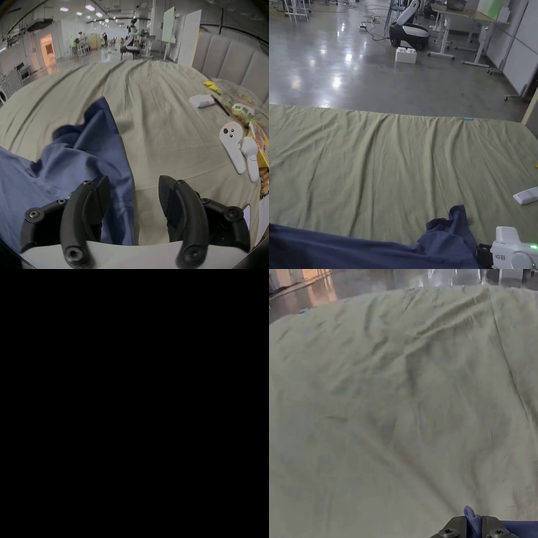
As for the point at (290, 414) and the point at (429, 472), the farther away is the point at (290, 414).
As for the point at (499, 380) and the point at (369, 465), the farther away is the point at (499, 380).
As for the point at (463, 403) and the point at (309, 522), the farther away is the point at (463, 403).
From the look of it, the point at (501, 429) is 224 millimeters from the camera.
